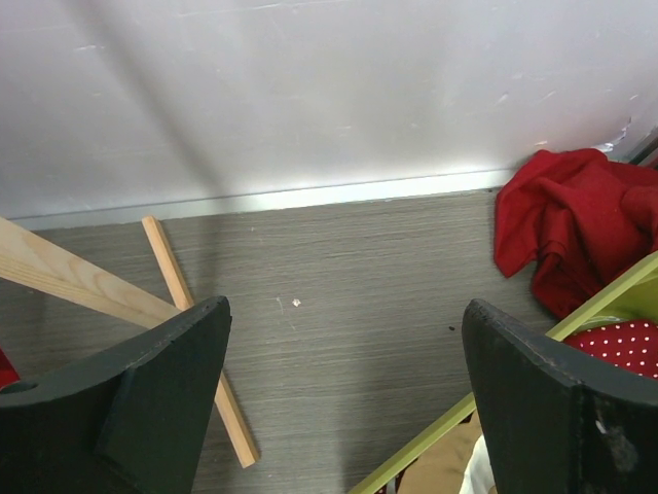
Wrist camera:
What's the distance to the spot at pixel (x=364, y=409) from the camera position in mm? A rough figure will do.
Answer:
420 millimetres.
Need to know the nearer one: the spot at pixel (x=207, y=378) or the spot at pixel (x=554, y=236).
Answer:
The spot at pixel (x=207, y=378).
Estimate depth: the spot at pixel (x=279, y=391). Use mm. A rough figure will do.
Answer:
431 millimetres.
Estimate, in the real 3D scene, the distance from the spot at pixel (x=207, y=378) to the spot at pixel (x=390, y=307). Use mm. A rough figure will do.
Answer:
337 millimetres.
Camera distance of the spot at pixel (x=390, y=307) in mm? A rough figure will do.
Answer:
451 millimetres.
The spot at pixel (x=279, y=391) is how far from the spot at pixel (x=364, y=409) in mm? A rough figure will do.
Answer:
84 millimetres.
